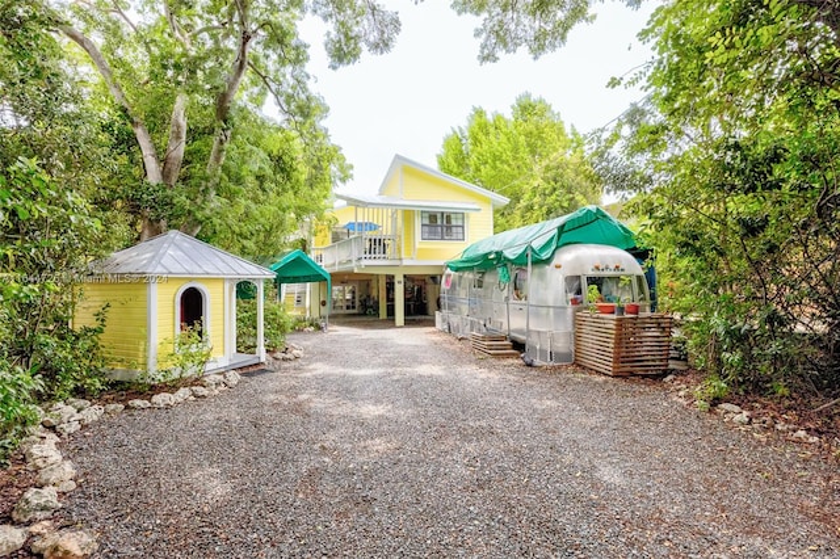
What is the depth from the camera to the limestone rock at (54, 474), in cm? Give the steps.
Opposite edges: (37, 481), (74, 467)
Physical span across the line of sight ~ 35.3 cm
Span in the image = sqrt((74 - 37)**2 + (481 - 467)**2) = 40 px
Focal length ~ 420 px
Distance = focal length * physical span / span in the image = 420 * 35.3 / 40 = 370.6 cm
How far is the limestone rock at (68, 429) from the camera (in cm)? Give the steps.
Opposite edges: (56, 432), (80, 424)
Physical span across the line of sight ~ 30.7 cm
Span in the image = sqrt((80 - 56)**2 + (432 - 424)**2) = 25 px
Distance = focal length * physical span / span in the image = 420 * 30.7 / 25 = 515.8 cm
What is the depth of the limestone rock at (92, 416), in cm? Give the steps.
Opposite edges: (79, 420), (103, 408)
Physical span across the line of sight ~ 35.4 cm
Span in the image = sqrt((103 - 79)**2 + (420 - 408)**2) = 27 px
Distance = focal length * physical span / span in the image = 420 * 35.4 / 27 = 550.7 cm
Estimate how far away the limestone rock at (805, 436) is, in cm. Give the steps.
Opposite edges: (792, 433), (818, 441)
Physical span across the line of sight ~ 30.4 cm
Span in the image = sqrt((818 - 792)**2 + (441 - 433)**2) = 27 px
Distance = focal length * physical span / span in the image = 420 * 30.4 / 27 = 472.9 cm
